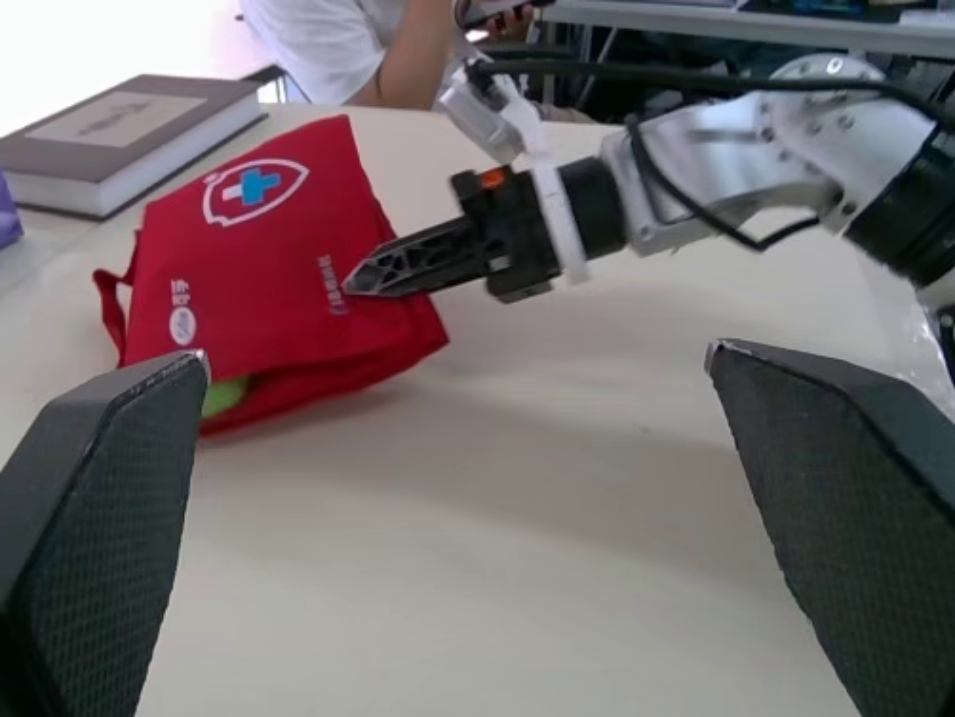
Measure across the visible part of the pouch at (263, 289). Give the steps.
True span ~ 14.7 cm
Endpoints: (118, 356), (391, 230)
Span in pixels = sqrt((391 - 118)**2 + (356 - 230)**2) = 301 px
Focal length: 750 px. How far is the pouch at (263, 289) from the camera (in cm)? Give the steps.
Distance = focal length * true span / span in pixels = 750 * 14.7 / 301 = 36.6 cm
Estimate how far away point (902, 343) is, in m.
0.414
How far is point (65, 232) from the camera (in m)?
0.587
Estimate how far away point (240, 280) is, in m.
0.368
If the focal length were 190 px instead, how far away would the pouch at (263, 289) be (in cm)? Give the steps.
Distance = focal length * true span / span in pixels = 190 * 14.7 / 301 = 9.3 cm
